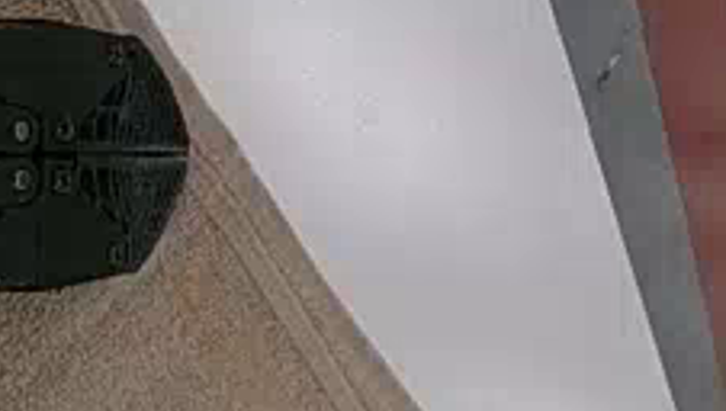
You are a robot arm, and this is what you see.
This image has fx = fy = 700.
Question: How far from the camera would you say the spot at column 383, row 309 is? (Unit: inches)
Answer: The depth is 11.8 in.

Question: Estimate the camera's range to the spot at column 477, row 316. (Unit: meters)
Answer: The depth is 0.344 m.

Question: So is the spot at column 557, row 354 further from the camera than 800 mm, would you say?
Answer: No.

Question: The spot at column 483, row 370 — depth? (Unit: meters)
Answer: The spot at column 483, row 370 sits about 0.353 m away.

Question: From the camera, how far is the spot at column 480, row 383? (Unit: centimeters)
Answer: Roughly 35.3 cm from the viewpoint.

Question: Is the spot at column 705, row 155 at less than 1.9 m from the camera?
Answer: No.

